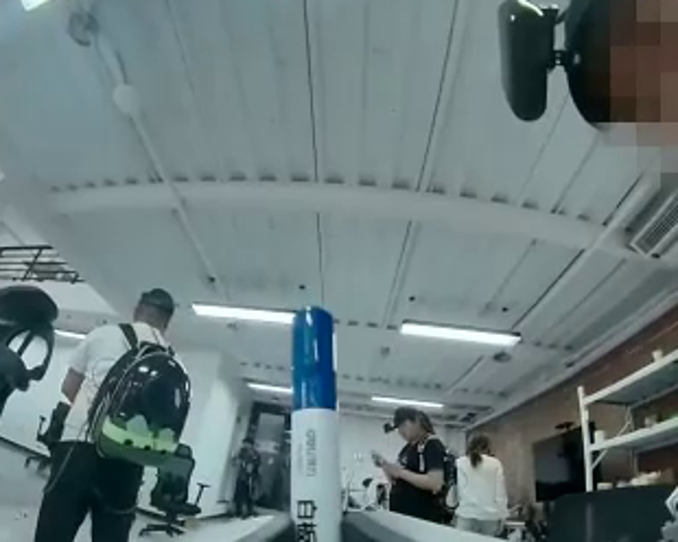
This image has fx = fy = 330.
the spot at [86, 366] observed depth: 3.6 feet.
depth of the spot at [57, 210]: 8.1 feet.
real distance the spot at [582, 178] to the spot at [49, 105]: 12.2 feet.
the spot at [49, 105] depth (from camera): 6.1 feet.
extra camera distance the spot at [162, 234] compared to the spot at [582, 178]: 3.0 feet.
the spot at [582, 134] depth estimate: 5.9 feet.
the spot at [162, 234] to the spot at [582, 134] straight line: 11.1 feet.
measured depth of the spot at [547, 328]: 11.7 feet.
